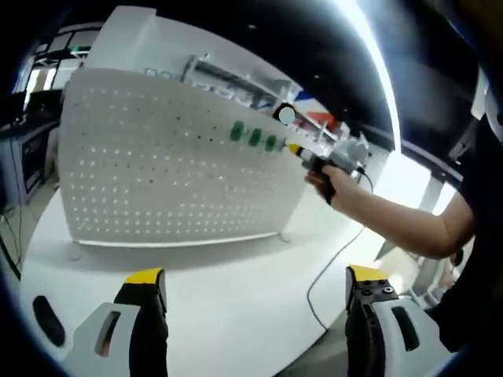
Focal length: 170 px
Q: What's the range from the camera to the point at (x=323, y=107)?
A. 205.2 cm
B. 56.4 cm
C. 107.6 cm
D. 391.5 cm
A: D
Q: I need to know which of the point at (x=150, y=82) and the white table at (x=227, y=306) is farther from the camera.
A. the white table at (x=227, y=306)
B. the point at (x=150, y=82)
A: A
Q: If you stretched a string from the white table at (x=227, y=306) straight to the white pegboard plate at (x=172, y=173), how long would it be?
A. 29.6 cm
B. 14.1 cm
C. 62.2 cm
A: A
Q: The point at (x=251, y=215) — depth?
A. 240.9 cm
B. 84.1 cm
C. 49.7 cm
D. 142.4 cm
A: C
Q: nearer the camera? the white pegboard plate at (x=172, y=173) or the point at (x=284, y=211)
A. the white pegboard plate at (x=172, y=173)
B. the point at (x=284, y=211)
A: A
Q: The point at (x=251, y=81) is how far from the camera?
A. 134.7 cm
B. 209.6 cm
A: B
